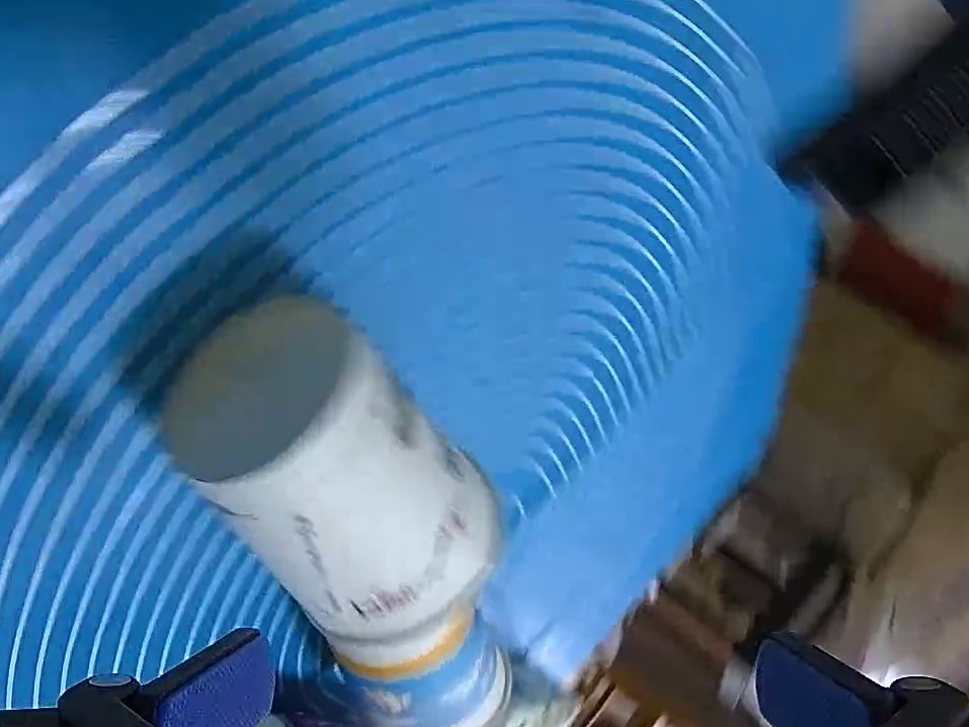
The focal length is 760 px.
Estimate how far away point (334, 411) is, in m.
0.15
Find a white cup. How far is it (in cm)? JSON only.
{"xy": [289, 423], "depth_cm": 14.8}
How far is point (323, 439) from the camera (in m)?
0.15
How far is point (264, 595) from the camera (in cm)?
25.0
